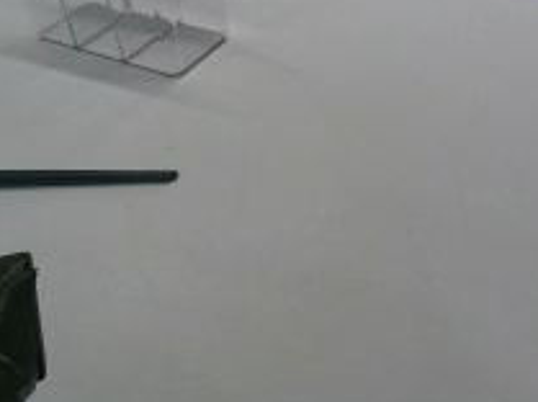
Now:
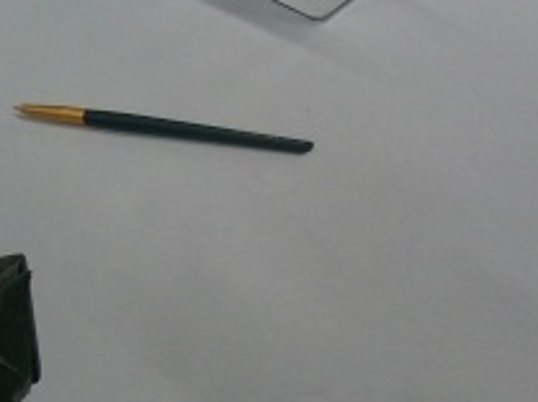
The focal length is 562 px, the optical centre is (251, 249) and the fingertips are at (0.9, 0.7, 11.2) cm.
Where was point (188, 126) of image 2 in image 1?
[62, 173]
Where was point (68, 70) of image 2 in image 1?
out of view
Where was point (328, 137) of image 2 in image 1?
[192, 167]
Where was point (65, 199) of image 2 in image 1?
out of view
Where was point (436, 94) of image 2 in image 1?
[284, 121]
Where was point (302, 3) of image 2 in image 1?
[160, 65]
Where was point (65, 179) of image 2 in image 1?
out of view
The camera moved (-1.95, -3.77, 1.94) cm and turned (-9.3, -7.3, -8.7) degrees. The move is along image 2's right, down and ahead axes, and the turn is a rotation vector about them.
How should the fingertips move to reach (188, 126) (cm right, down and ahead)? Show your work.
Same point in image 1: (62, 173)
Lens distortion: small
Without the rotation = (62, 173) rotated by (9.3, 7.3, 8.7) degrees = (153, 59)
Shift in y = 59 - 126 = -67 px
Pixels from centre = 59 - 249 = -190 px
Depth = (focal length × move down - pixels from centre × move ahead) / shift = (562 × (-3.77) - (-190) × 1.94) / (-67) = (-2118.74 - (-368.6)) / (-67) = -1750.14 / (-67) = 26.1 cm
Right of the camera = (x - centre x) × depth / focal length = (188 - 251) × 26.1 / 562 = -2.9 cm
Down from the camera = (y - centre y) × depth / focal length = (126 - 249) × 26.1 / 562 = -5.7 cm
From the fingertips = (right, down, depth) - fingertips = (-2.9, -5.7, 26.1) - (0.9, 0.7, 11.2) = (-3.8, -6.4, 14.9) cm
If I closed now, would that point be between the fingertips? no
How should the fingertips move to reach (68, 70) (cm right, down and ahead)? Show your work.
Same point in image 1: out of view, so can't triangulate
Estimated depth ≈ 29.5 cm
Right of the camera = (x - centre x) × depth / focal length = (68 - 251) × 29.5 / 562 = -9.6 cm
Down from the camera = (y - centre y) × depth / focal length = (70 - 249) × 29.5 / 562 = -9.4 cm
From the fingertips = (right, down, depth) - fingertips = (-9.6, -9.4, 29.5) - (0.9, 0.7, 11.2) = (-10.5, -10.1, 18.3) cm
If I closed now, would that point be between the fingertips? no
